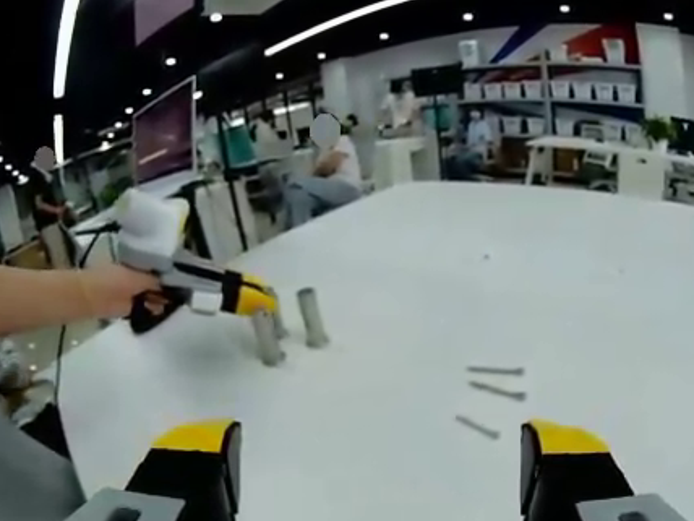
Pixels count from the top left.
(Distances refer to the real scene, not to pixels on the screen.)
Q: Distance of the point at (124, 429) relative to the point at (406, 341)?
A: 31.8 centimetres
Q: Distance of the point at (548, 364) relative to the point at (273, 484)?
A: 25.9 centimetres
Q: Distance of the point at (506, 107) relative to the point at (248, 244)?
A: 431.0 centimetres
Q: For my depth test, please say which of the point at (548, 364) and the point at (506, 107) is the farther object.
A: The point at (506, 107)
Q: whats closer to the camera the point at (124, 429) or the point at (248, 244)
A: The point at (124, 429)
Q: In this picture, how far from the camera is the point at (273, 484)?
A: 20.7 centimetres
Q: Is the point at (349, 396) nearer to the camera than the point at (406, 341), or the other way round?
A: The point at (349, 396)
